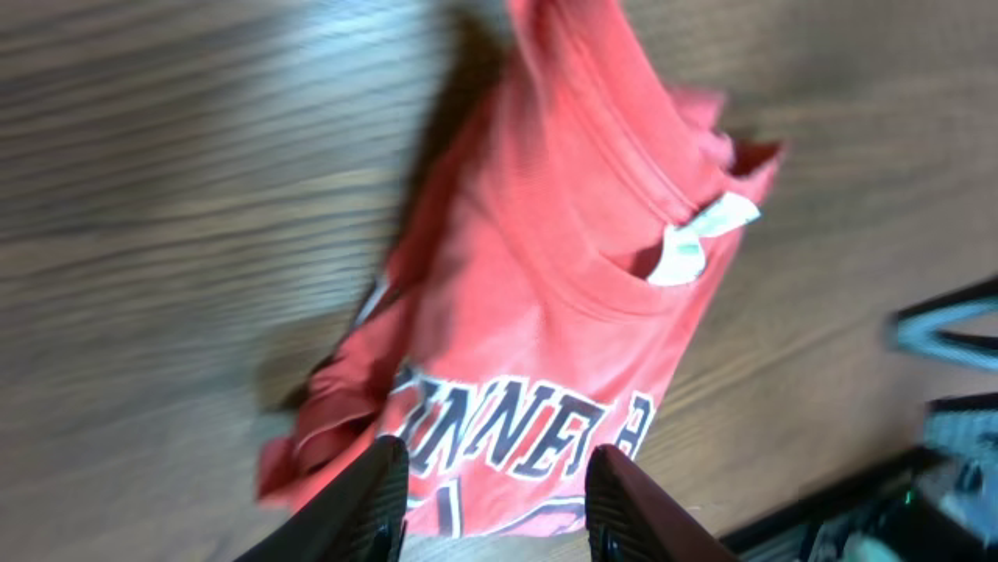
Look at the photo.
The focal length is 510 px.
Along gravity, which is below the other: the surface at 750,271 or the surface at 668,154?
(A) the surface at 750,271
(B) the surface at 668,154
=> (A)
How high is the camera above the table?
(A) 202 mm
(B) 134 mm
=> (A)
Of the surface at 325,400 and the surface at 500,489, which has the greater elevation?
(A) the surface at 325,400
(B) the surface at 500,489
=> (B)
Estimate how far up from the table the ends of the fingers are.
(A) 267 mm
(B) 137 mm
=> (B)
